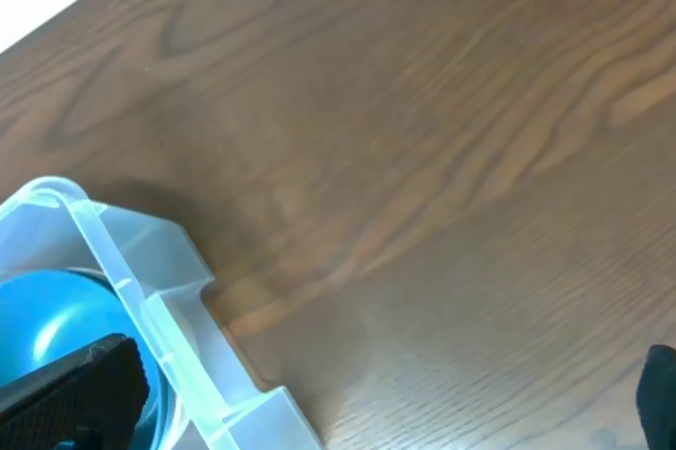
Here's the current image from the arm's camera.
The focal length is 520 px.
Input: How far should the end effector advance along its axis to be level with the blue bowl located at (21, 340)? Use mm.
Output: 235
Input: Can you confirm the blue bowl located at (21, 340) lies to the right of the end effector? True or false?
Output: False
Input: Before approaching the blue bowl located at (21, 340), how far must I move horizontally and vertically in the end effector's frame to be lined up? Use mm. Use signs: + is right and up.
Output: -277, -192
